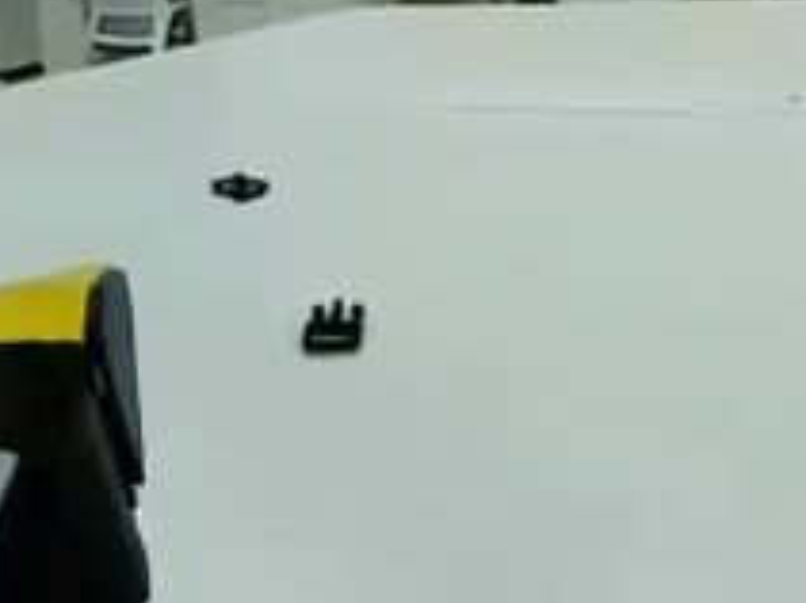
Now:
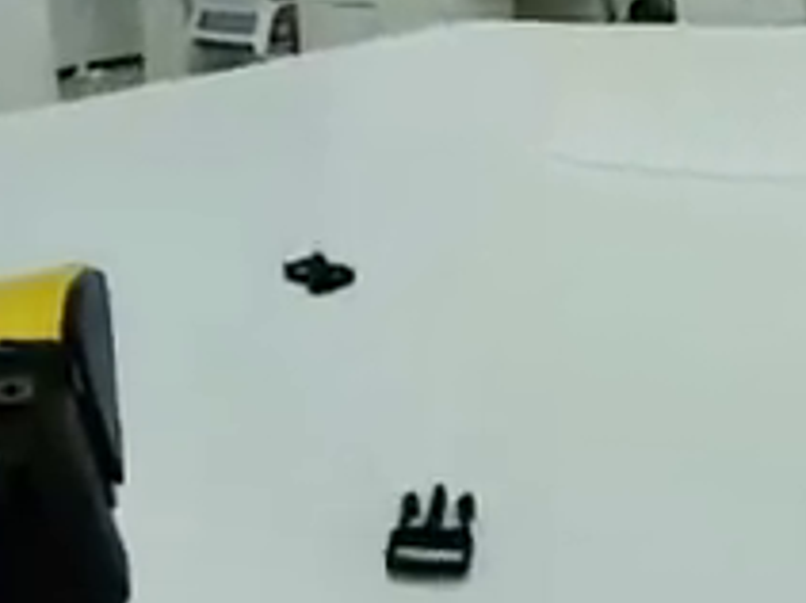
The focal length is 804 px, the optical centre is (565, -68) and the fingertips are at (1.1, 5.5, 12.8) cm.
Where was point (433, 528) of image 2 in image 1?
[335, 329]
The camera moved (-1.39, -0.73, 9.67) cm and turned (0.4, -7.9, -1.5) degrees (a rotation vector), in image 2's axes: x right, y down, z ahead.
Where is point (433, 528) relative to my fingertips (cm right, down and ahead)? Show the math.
Same point in image 1: (335, 329)
Lens distortion: too large to triangulate
Depth: about 15.6 cm
Right of the camera: about -3.3 cm
Down from the camera: about 14.7 cm
From the fingertips = (right, down, depth) - fingertips = (-3.3, 14.7, 15.6) - (1.1, 5.5, 12.8) = (-4.4, 9.2, 2.8) cm
Between the fingers? no
